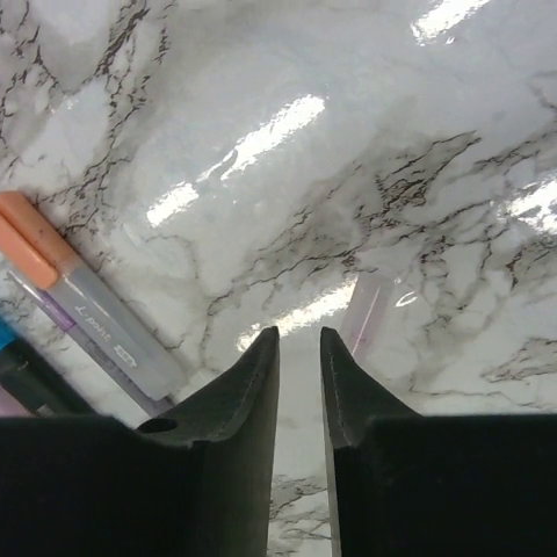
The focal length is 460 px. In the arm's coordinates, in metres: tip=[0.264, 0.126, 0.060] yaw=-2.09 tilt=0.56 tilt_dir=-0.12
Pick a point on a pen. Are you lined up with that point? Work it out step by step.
Pen: at (12, 223)
Where the gripper would land: (331, 287)
Gap right in the image ≈ -0.139 m
Gap up in the image ≈ 0.026 m
Image right, in the arm's axes = (cos(yaw), sin(yaw)) = (cos(-2.09), sin(-2.09)) = (-0.496, -0.868)
Image up, in the arm's axes = (-sin(yaw), cos(yaw)) = (0.868, -0.496)
Move = gap right × image right + gap up × image up = -0.139 × (-0.496, -0.868) + 0.026 × (0.868, -0.496) = (0.092, 0.108) m
Goal = tip + move = (0.264, 0.126) + (0.092, 0.108) = (0.356, 0.234) m
Length of the move = √(0.092² + 0.108²) = 0.142 m
Lined up (within 0.02 m)? 0.142 ≥ 0.02, so no
